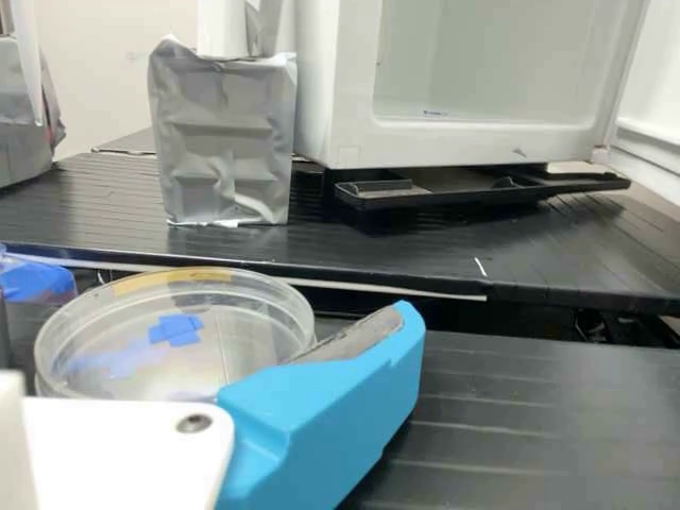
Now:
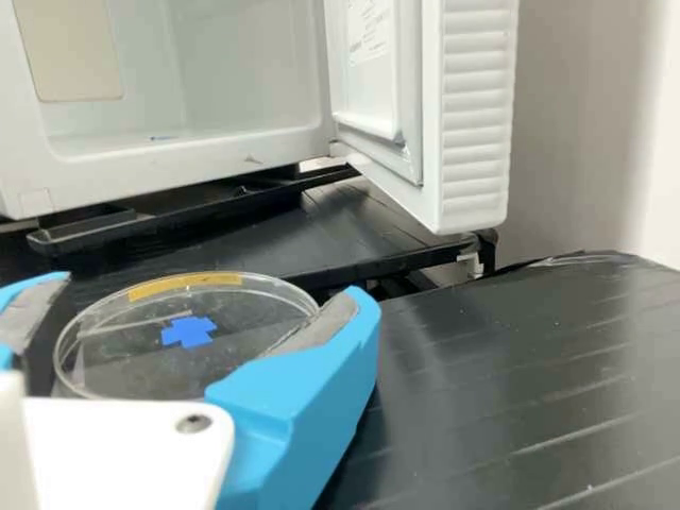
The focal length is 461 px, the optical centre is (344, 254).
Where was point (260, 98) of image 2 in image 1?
[524, 87]
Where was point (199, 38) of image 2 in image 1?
[470, 17]
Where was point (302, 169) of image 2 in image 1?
[550, 170]
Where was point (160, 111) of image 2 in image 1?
[407, 82]
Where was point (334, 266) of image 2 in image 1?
[635, 290]
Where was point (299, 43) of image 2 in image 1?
[596, 37]
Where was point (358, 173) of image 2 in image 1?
[623, 188]
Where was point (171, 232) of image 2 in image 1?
[431, 207]
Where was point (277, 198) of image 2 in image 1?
[540, 197]
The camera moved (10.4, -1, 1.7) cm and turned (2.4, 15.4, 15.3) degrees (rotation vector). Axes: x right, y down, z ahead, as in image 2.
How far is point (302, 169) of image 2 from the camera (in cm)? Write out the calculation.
Match in image 1: (550, 170)
Lens distortion: small
With the camera's turn undone = (550, 170) rotated by (-2.4, -15.4, -15.3) degrees = (391, 163)
Disparity in x = 391 - 302 = 89 px
Pixels from centre = 391 - 344 = 47 px
Depth = (focal length * move right - pixels from centre * move ahead) / disparity = (461 * 10.4 - 47 * 1.7) / 89 = (4794.4 - 79.9) / 89 = 4714.5 / 89 = 53.0 cm
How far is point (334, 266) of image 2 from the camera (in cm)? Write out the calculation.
Match in image 1: (635, 290)
Lens distortion: small
With the camera's turn undone = (635, 290) rotated by (-2.4, -15.4, -15.3) degrees = (487, 250)
Disparity in x = 487 - 334 = 153 px
Pixels from centre = 487 - 344 = 143 px
Depth = (focal length * move right - pixels from centre * move ahead) / disparity = (461 * 10.4 - 143 * 1.7) / 153 = (4794.4 - 243.1) / 153 = 4551.3 / 153 = 29.7 cm
